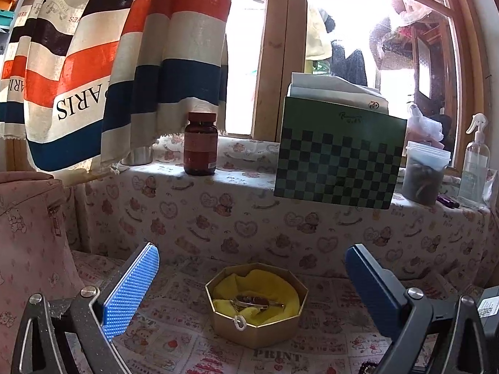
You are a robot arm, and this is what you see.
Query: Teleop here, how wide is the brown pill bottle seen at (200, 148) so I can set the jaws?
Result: 5.4 centimetres
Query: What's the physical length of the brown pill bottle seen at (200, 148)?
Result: 10.3 centimetres
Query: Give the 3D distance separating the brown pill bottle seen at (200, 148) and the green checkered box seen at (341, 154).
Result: 21.2 centimetres
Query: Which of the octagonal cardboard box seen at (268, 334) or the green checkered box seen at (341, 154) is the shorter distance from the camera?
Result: the octagonal cardboard box
